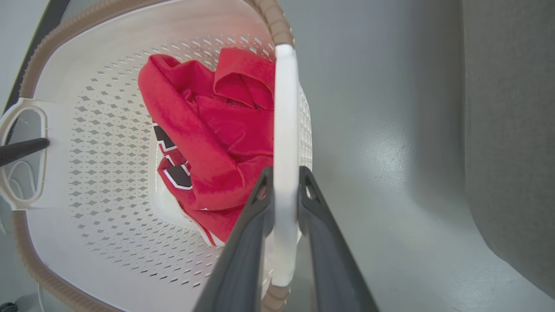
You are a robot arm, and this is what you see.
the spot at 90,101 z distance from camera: 22.7 centimeters
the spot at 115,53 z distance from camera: 19.8 centimeters
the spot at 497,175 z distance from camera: 15.2 centimeters
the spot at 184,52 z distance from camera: 19.2 centimeters
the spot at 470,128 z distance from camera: 19.5 centimeters
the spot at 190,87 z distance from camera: 17.0 centimeters
